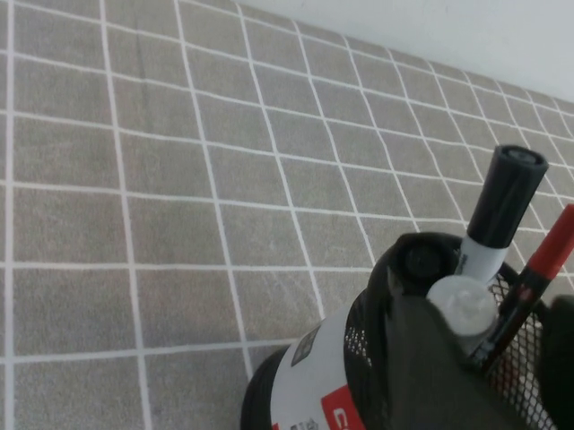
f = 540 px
the red pen near (547, 255) depth (from camera):
188 mm.
dist the holder near (305, 376) to the red pen near (547, 255):
93 mm.
estimated depth of the holder near (305, 376):
187 mm.
the point at (435, 374) depth:
82 mm.
lens-to-point at (472, 157) distance:
432 mm.
the point at (556, 401) depth (from camera):
104 mm.
the point at (417, 399) camera depth:
74 mm.
